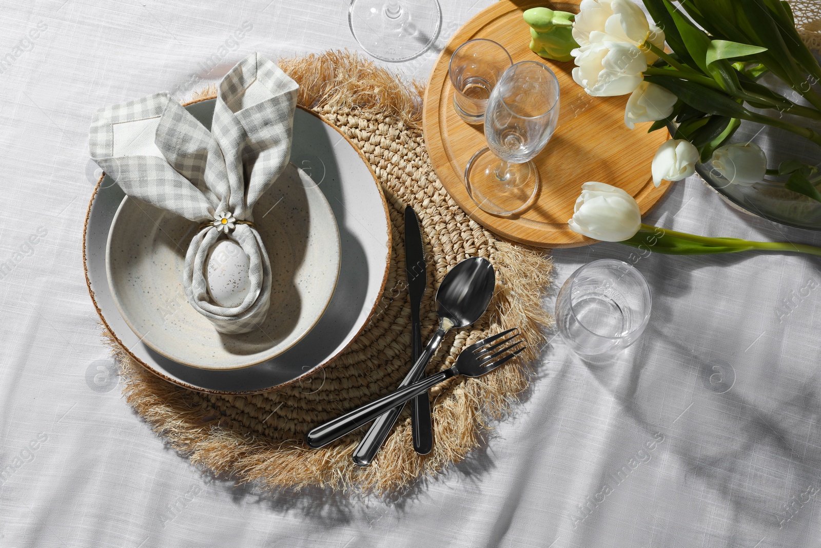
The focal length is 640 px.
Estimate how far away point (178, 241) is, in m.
0.531
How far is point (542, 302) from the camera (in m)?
0.586
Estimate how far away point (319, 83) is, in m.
0.589
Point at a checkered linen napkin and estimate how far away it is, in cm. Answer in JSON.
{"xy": [207, 169], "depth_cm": 49.4}
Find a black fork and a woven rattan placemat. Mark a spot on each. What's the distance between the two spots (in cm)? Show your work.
Black fork: at (463, 365), depth ~ 55.9 cm
Woven rattan placemat: at (384, 338), depth ~ 57.3 cm
Gap in the image plane ~ 7.3 cm
Depth gap = 57.3 - 55.9 = 1.4 cm
Distance = sqrt(gap in the image plane**2 + depth gap**2) = sqrt(7.3**2 + 1.4**2) = 7.4 cm
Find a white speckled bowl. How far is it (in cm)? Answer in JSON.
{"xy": [163, 264], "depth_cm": 52.8}
